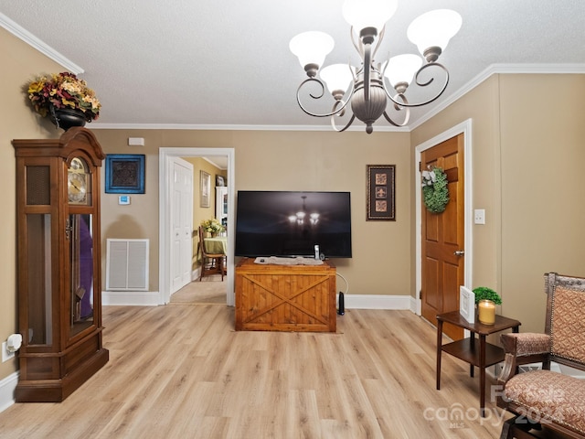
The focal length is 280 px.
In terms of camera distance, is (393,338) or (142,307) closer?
(393,338)

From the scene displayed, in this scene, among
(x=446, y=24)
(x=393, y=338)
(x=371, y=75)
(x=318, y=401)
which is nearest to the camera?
(x=446, y=24)

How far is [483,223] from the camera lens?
7.84ft

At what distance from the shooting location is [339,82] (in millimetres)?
1582

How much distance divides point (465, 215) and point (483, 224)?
214 mm

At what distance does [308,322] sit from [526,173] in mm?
2411

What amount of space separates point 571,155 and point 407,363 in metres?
2.14

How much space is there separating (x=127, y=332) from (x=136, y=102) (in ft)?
8.17

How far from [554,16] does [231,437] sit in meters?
3.14

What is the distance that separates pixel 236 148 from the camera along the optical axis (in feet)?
12.7

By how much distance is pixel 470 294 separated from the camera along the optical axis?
1.97 meters

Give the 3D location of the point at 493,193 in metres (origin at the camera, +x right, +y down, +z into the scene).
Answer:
(1.62, -0.21, 2.28)

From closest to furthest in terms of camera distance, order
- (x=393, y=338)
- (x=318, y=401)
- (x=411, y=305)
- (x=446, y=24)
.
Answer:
1. (x=446, y=24)
2. (x=318, y=401)
3. (x=393, y=338)
4. (x=411, y=305)

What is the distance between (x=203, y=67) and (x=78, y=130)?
1.05m

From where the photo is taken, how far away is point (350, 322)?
133 inches

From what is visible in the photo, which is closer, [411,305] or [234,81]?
[234,81]

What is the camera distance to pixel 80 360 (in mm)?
2148

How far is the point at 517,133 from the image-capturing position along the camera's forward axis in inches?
88.1

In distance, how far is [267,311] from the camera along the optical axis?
3.11 meters

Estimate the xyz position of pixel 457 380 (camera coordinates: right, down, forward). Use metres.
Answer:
(1.28, 1.25, 2.20)

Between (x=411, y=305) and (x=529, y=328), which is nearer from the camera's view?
(x=529, y=328)

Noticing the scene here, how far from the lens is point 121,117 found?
3.56 meters

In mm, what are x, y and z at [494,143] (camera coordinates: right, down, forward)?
(1622, -612, 2264)
